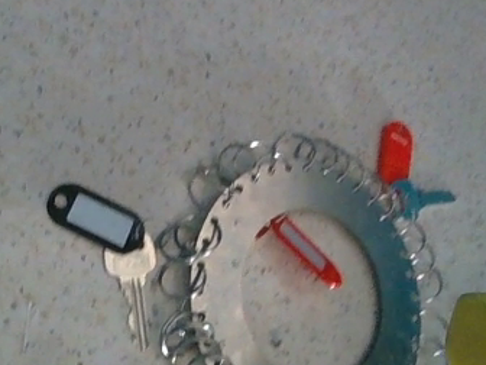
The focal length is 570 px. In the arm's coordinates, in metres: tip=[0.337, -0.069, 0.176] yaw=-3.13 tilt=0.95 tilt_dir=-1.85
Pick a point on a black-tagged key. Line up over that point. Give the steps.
Black-tagged key: at (99, 217)
Going straight down, the gripper lands at: (25, 346)
Gap right in the picture ≈ 0.028 m
Gap up in the picture ≈ 0.058 m
Picture right, in the arm's axes = (cos(yaw), sin(yaw)) = (cos(-3.13), sin(-3.13)) = (-1.000, -0.012)
Picture up, in the arm's axes = (-sin(yaw), cos(yaw)) = (0.012, -1.000)
Move = gap right × picture right + gap up × picture up = 0.028 × (-1.000, -0.012) + 0.058 × (0.012, -1.000) = (-0.027, -0.058) m
Goal = tip + move = (0.337, -0.069) + (-0.027, -0.058) = (0.310, -0.127) m
Distance to move = √((-0.027)² + (-0.058)²) = 0.064 m
Lined up already (within 0.02 m)? 0.064 ≥ 0.02, so no
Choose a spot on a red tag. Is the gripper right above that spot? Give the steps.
Red tag: at (301, 254)
Going straight down, the gripper lands at: (25, 346)
Gap right in the picture ≈ 0.134 m
Gap up in the picture ≈ 0.046 m
Picture right, in the arm's axes = (cos(yaw), sin(yaw)) = (cos(-3.13), sin(-3.13)) = (-1.000, -0.012)
Picture up, in the arm's axes = (-sin(yaw), cos(yaw)) = (0.012, -1.000)
Move = gap right × picture right + gap up × picture up = 0.134 × (-1.000, -0.012) + 0.046 × (0.012, -1.000) = (-0.133, -0.048) m
Goal = tip + move = (0.337, -0.069) + (-0.133, -0.048) = (0.204, -0.117) m
Distance to move = √((-0.133)² + (-0.048)²) = 0.141 m
Lined up (within 0.02 m)? 0.141 ≥ 0.02, so no
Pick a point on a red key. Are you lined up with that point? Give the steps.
Red key: at (394, 151)
Going straight down, the gripper lands at: (25, 346)
Gap right in the picture ≈ 0.208 m
Gap up in the picture ≈ 0.113 m
Picture right, in the arm's axes = (cos(yaw), sin(yaw)) = (cos(-3.13), sin(-3.13)) = (-1.000, -0.012)
Picture up, in the arm's axes = (-sin(yaw), cos(yaw)) = (0.012, -1.000)
Move = gap right × picture right + gap up × picture up = 0.208 × (-1.000, -0.012) + 0.113 × (0.012, -1.000) = (-0.207, -0.115) m
Goal = tip + move = (0.337, -0.069) + (-0.207, -0.115) = (0.130, -0.184) m
Distance to move = √((-0.207)² + (-0.115)²) = 0.237 m
Lined up (within 0.02 m)? 0.237 ≥ 0.02, so no
